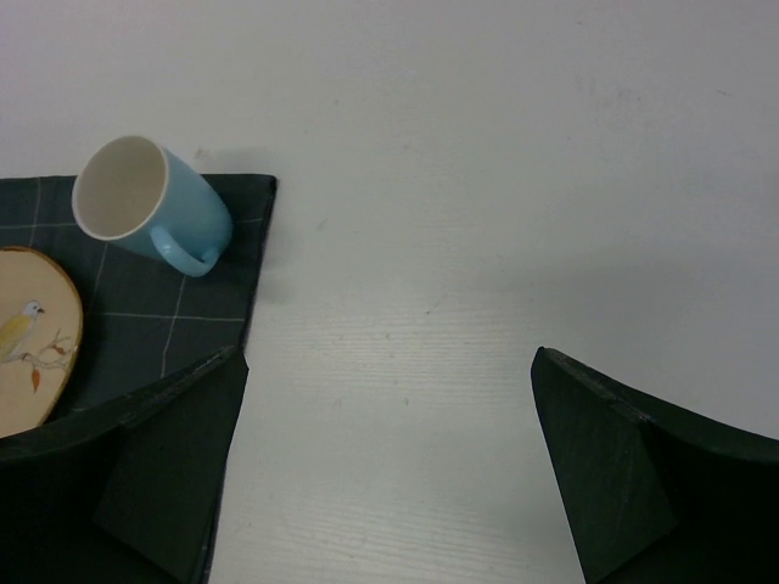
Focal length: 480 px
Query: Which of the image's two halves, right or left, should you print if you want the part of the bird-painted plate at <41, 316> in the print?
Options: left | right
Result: left
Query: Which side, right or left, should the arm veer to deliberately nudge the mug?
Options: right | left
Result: left
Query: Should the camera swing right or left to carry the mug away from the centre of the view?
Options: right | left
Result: right
